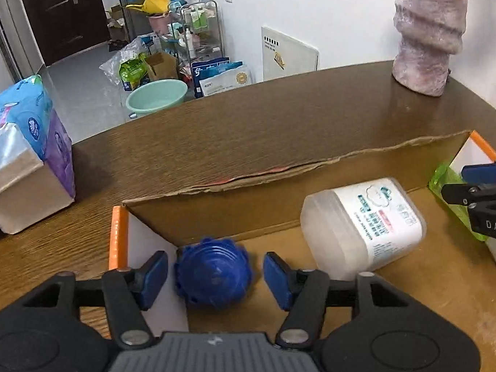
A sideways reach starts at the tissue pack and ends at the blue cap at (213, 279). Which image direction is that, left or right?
Right.
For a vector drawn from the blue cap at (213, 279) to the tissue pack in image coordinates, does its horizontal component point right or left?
Left.
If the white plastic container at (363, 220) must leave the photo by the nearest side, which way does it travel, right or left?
Right.
